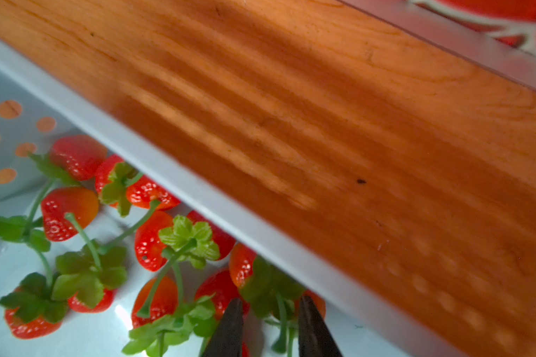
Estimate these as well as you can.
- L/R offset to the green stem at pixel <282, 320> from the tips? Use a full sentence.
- To line the gripper up with the green stem at pixel <282, 320>, it needs to move 0.4 centimetres to the right.
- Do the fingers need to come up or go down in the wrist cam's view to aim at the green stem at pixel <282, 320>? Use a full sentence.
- In my own camera frame, to point at the green stem at pixel <282, 320> I have to go down.
